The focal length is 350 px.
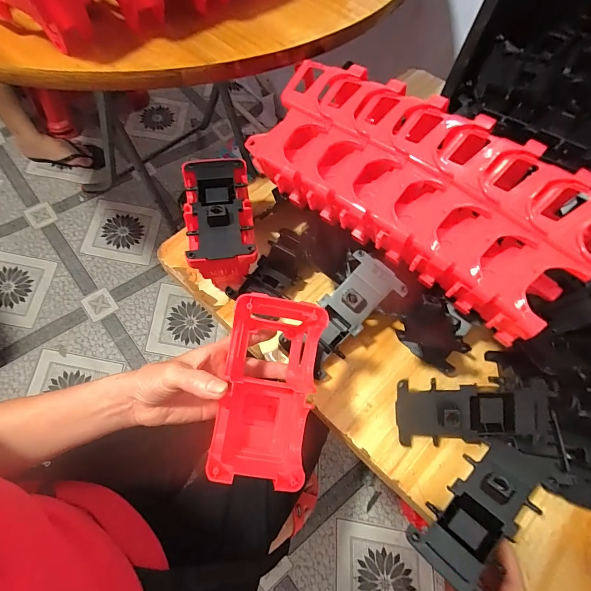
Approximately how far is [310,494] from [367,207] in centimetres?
70.4

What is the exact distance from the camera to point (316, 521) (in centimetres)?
79.3

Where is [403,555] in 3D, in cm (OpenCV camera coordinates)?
(24.9, 60.7, 78.5)

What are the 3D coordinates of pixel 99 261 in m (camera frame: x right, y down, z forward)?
(-0.613, -0.101, 1.058)

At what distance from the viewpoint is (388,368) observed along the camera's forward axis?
1.410ft

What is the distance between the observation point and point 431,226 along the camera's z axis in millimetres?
358

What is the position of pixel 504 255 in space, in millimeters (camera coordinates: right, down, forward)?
(201, -37, 353)

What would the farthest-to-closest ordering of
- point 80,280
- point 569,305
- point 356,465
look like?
point 80,280
point 356,465
point 569,305

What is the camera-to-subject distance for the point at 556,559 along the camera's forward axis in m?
0.349

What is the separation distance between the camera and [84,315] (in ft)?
3.180

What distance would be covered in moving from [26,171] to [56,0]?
108.1cm

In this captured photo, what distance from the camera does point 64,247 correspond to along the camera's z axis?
3.499 feet

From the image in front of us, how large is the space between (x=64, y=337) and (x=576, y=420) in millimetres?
1100

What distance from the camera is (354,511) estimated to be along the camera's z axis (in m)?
0.814

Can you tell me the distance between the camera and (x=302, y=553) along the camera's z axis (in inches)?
29.87

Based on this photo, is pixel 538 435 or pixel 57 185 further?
pixel 57 185

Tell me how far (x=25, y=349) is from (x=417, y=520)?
107.8 centimetres

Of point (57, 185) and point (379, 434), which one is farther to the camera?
point (57, 185)

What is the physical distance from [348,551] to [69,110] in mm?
1729

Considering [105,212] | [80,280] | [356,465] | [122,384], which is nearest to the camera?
[122,384]

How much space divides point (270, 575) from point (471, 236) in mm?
810

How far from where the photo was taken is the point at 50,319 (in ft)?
3.123

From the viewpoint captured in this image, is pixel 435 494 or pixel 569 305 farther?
pixel 569 305
